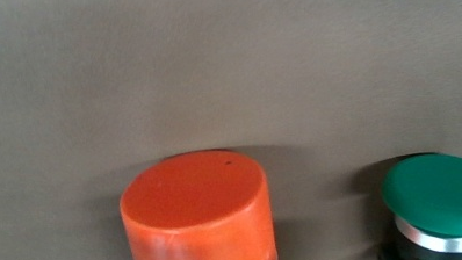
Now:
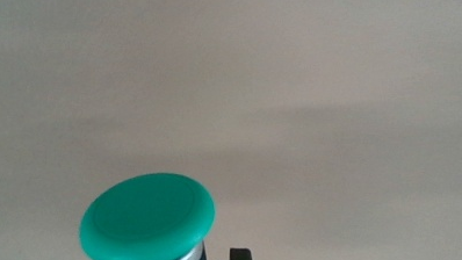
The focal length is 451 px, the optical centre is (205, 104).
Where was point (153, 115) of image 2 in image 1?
[444, 119]
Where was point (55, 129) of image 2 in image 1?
[296, 154]
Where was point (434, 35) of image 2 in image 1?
out of view
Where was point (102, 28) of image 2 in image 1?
out of view
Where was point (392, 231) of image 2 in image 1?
out of view
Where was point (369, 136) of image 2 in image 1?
out of view
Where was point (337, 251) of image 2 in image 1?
out of view
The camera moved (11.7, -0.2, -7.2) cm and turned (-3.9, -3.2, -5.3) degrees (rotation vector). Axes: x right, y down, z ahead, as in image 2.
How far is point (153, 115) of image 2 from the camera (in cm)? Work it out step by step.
Same point in image 1: (444, 119)
Lens distortion: small
Without the rotation = (444, 119) rotated by (3.9, 3.2, 5.3) degrees = (476, 112)
Parallax in x = 476 - 153 = 323 px
Pixels from centre = 476 - 205 = 271 px
Depth = (focal length * move right - pixels from centre * move ahead) / parallax = (451 * 11.7 - 271 * (-7.2)) / 323 = (5276.7 - (-1951.2)) / 323 = 7227.9 / 323 = 22.4 cm
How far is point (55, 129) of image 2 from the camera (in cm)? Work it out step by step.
Same point in image 1: (296, 154)
Lens distortion: small
Without the rotation = (296, 154) rotated by (3.9, 3.2, 5.3) degrees = (318, 133)
Parallax in x = 318 - 55 = 263 px
Pixels from centre = 318 - 205 = 113 px
Depth = (focal length * move right - pixels from centre * move ahead) / parallax = (451 * 11.7 - 113 * (-7.2)) / 263 = (5276.7 - (-813.6)) / 263 = 6090.3 / 263 = 23.2 cm
